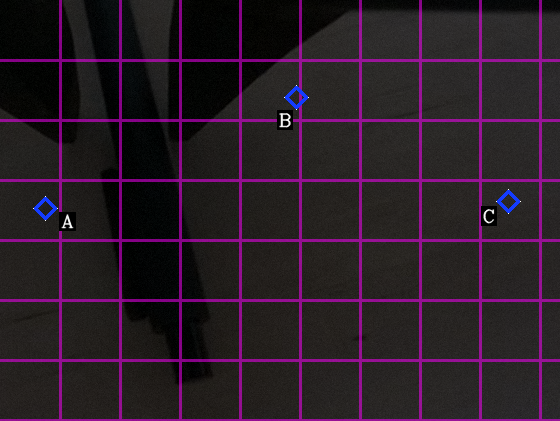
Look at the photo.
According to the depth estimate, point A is 96 millimeters from the camera.
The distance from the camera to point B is 107 millimeters.
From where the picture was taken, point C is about 100 millimeters away.
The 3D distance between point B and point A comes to 54 millimeters.
